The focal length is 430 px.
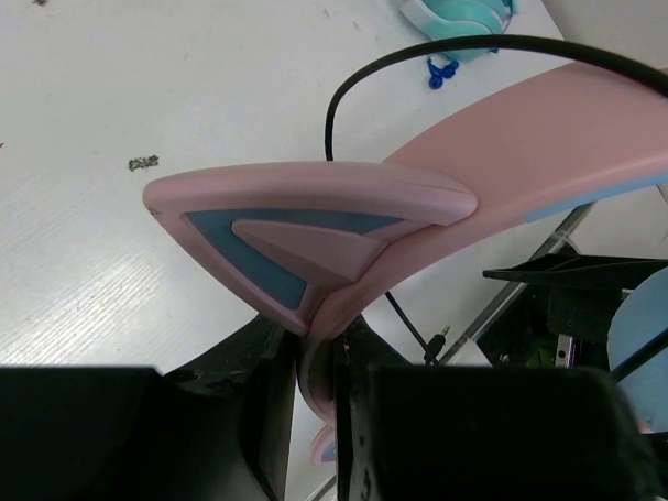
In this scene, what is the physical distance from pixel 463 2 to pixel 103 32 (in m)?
0.37

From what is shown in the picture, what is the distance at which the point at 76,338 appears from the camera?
399 mm

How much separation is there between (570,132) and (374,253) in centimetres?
3.8

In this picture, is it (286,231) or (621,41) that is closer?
(286,231)

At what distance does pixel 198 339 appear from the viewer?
436 mm

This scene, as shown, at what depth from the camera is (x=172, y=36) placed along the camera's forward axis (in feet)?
1.41

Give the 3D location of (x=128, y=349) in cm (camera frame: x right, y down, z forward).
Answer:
(-19.8, 9.6, 41.4)

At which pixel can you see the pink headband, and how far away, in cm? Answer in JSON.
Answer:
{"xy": [554, 148], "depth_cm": 6.9}

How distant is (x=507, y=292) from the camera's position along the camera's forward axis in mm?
568

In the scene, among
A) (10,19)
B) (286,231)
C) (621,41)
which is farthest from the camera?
(621,41)

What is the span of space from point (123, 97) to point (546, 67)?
0.54 metres

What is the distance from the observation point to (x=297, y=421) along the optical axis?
1.540ft

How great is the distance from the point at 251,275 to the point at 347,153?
16.89 inches

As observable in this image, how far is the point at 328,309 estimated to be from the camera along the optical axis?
92mm

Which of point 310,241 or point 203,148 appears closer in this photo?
point 310,241

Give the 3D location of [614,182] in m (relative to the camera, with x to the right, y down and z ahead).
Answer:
(0.042, -0.010, 0.065)

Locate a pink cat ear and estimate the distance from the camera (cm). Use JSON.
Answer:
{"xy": [302, 230], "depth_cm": 7.4}

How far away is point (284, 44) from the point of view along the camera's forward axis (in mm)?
470

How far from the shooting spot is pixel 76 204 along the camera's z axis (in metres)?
0.40
